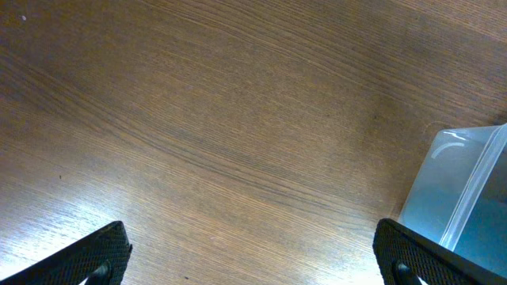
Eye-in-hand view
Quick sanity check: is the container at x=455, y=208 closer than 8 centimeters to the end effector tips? no
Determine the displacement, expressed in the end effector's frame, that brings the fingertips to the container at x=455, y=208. 16.5 centimeters right / 6.8 centimeters down / 9.3 centimeters forward
